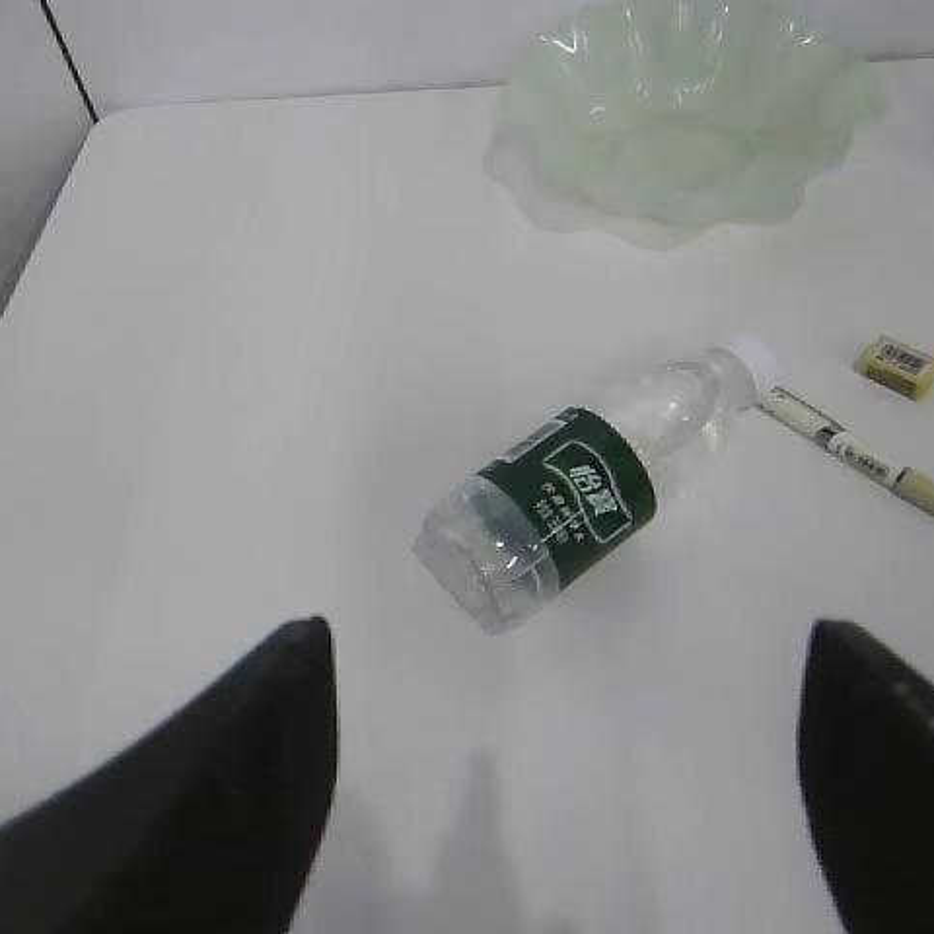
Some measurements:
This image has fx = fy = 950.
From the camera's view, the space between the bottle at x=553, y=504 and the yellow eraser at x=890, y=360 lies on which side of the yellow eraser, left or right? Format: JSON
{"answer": "left"}

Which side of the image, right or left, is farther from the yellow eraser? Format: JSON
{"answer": "left"}

